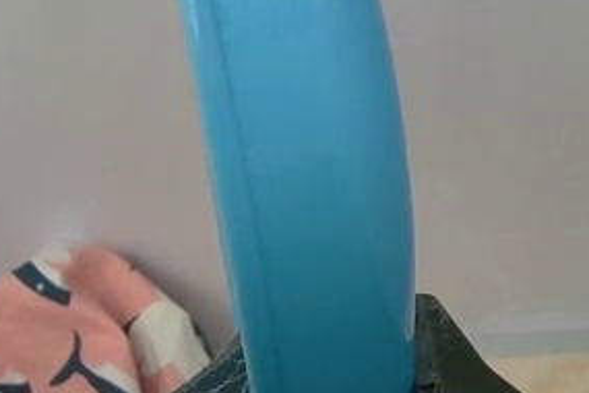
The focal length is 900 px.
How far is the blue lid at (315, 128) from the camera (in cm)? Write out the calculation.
Physical size: about 1.9 cm
Edge pixels: (209, 149), (398, 113)
Size in the image = sqrt((398 - 209)^2 + (149 - 113)^2) = 192 px
Distance from the camera = focal length * physical size / size in the image = 900 * 1.9 / 192 = 8.9 cm
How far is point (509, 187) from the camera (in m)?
0.605
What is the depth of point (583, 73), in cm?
53.9
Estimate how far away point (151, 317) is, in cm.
66.4
